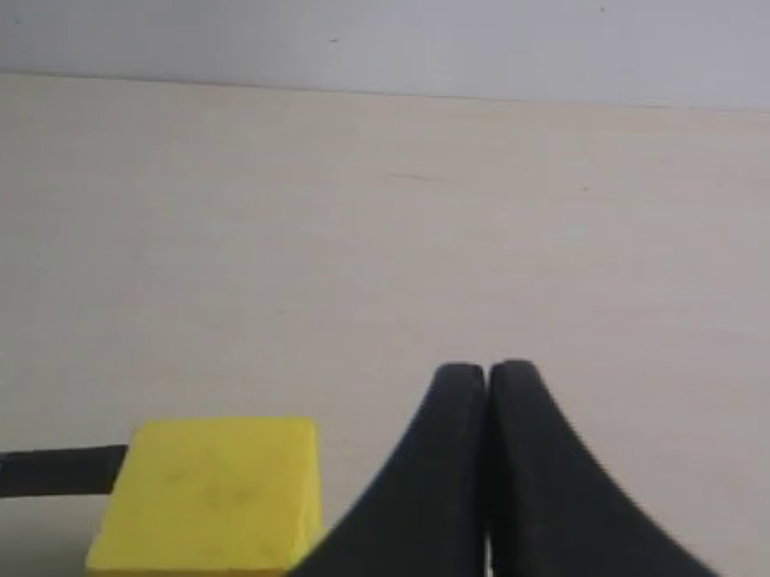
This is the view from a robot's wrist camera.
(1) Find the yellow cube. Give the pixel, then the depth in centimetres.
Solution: [209, 509], 23.2 centimeters
